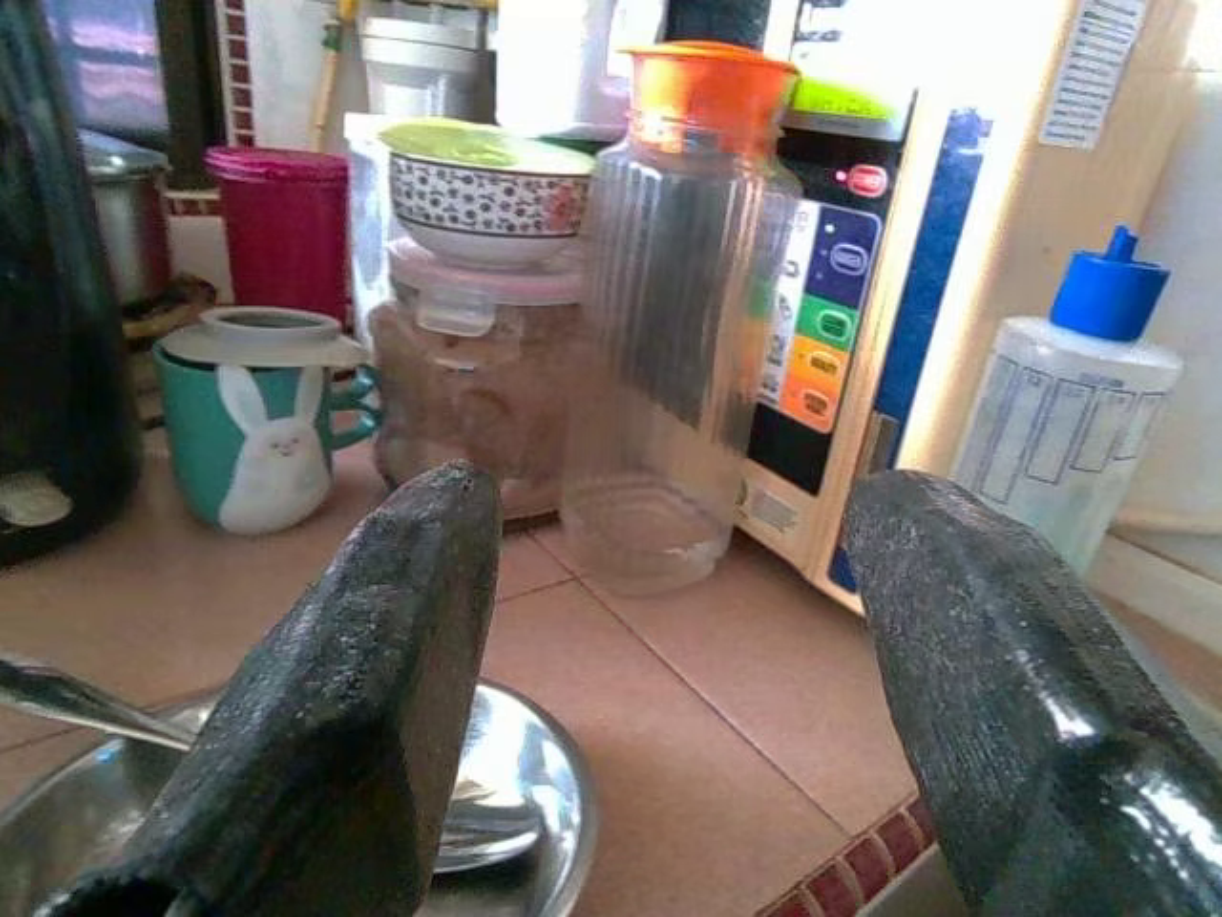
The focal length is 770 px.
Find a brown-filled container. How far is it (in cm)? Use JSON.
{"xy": [457, 392], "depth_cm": 37.5}
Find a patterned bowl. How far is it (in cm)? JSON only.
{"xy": [487, 190], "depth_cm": 35.3}
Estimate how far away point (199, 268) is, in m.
0.646
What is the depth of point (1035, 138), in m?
0.270
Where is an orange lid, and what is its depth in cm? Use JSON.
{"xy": [711, 88], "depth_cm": 30.1}
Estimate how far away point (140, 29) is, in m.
0.653
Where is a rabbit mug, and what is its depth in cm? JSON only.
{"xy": [270, 438], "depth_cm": 36.9}
